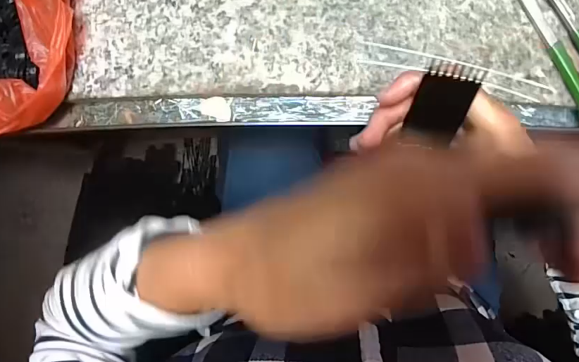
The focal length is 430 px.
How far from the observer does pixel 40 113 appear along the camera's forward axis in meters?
0.294

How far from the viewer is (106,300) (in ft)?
0.686

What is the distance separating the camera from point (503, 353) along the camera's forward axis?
0.671ft

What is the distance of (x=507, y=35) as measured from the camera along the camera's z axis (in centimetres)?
28.6

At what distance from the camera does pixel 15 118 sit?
281 mm
